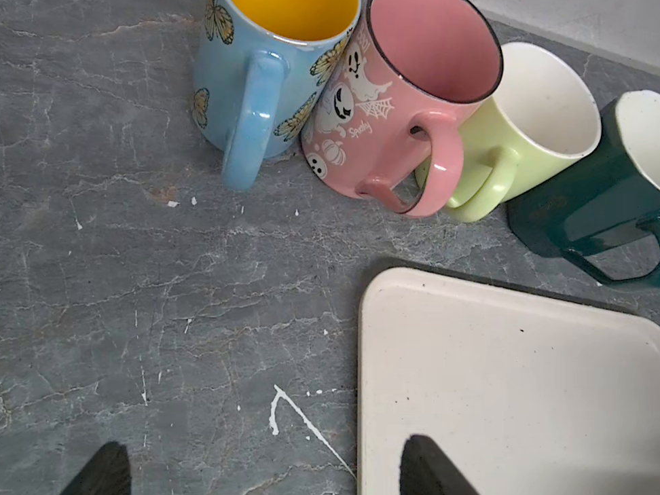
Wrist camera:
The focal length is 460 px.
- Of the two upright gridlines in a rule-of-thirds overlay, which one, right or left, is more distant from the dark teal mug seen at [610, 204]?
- Left.
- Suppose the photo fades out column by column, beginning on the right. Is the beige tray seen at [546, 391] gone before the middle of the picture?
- Yes.
